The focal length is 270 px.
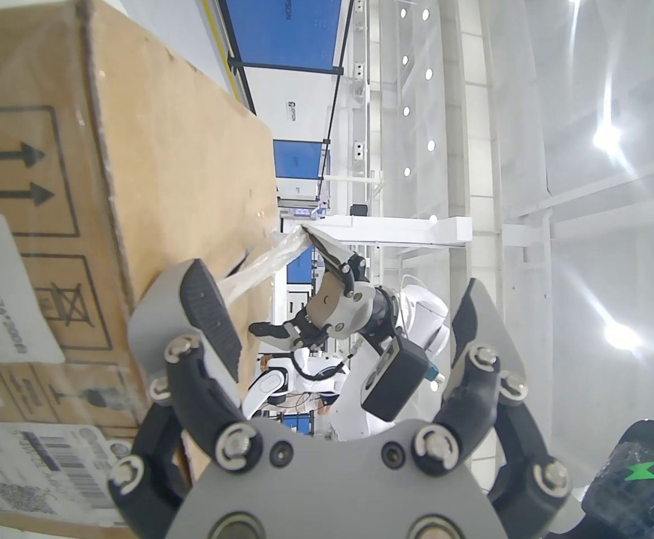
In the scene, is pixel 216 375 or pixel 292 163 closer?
pixel 216 375

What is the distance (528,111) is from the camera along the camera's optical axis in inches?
172.74

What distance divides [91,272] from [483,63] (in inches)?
285.92

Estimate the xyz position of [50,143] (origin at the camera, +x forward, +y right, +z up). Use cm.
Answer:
(7.0, -7.5, 3.4)

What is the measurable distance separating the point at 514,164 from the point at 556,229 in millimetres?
1515

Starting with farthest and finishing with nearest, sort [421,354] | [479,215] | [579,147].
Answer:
[479,215] > [579,147] > [421,354]

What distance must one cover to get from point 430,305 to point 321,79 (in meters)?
3.122

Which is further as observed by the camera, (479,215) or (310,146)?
(479,215)

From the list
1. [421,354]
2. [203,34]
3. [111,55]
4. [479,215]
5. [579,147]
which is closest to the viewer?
[111,55]

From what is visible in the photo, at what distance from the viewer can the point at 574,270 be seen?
3870 millimetres

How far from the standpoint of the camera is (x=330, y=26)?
212.0cm

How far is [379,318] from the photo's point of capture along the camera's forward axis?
305 millimetres

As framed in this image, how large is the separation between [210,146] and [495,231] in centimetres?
615.9

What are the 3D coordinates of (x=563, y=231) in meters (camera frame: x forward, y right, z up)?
(4.032, 3.866, 0.615)

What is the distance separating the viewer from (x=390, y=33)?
21.671 feet

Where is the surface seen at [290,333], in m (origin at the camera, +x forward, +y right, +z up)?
(0.276, -0.037, -0.066)

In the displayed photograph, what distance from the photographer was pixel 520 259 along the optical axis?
15.853ft

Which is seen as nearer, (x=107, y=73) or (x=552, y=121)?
(x=107, y=73)

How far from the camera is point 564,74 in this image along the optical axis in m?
3.685

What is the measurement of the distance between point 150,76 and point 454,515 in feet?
0.464

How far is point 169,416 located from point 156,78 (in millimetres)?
108

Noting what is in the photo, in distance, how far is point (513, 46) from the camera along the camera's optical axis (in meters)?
4.506

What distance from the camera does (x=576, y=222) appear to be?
381.8 centimetres
